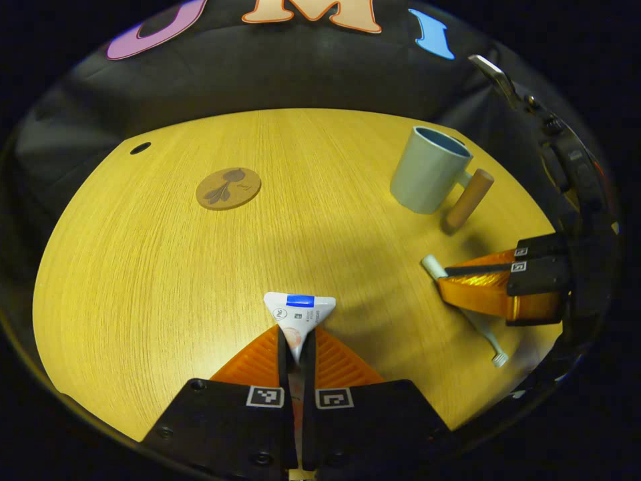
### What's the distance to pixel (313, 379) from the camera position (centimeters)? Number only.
8.0

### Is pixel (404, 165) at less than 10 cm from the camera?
No.

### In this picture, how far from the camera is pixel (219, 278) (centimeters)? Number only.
15.9

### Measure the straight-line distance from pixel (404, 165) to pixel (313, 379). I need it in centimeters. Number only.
23.2

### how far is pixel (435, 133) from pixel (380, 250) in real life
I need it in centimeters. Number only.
17.6

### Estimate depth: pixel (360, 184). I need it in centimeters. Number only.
25.5

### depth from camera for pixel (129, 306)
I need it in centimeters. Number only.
12.7

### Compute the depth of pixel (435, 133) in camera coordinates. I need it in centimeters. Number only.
19.7

